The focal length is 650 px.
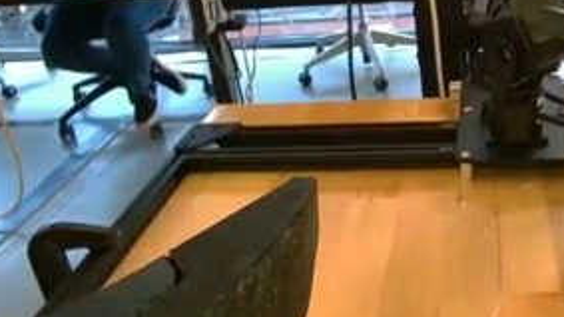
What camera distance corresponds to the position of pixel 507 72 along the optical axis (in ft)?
1.99

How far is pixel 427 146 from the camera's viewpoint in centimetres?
68.3

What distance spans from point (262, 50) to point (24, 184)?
1316 mm

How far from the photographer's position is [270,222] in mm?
89

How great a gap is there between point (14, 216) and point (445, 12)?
2022mm

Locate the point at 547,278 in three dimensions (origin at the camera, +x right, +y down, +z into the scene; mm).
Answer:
(211, 97, 498)

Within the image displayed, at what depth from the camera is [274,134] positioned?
773mm

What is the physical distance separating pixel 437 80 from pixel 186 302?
0.92 metres

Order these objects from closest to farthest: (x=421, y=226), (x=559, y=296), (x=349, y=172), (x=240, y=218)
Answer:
(x=240, y=218)
(x=559, y=296)
(x=421, y=226)
(x=349, y=172)

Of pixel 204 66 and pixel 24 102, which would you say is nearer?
pixel 204 66

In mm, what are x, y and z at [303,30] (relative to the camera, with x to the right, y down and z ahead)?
(120, -669, 3392)

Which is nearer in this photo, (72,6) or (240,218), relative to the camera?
(240,218)

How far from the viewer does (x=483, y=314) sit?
481 millimetres

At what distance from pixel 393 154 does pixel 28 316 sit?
1.59 metres

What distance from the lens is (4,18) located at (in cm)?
371.9

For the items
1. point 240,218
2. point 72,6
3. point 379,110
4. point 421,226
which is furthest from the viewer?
point 72,6

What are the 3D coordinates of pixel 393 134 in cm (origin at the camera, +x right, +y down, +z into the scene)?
(12.7, -2.7, 72.6)

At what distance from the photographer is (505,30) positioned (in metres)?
0.59

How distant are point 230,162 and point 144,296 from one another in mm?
668

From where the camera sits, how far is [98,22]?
264.3 cm

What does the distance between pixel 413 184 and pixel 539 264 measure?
17.2cm

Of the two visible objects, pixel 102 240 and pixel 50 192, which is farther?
pixel 50 192

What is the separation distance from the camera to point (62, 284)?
0.60m
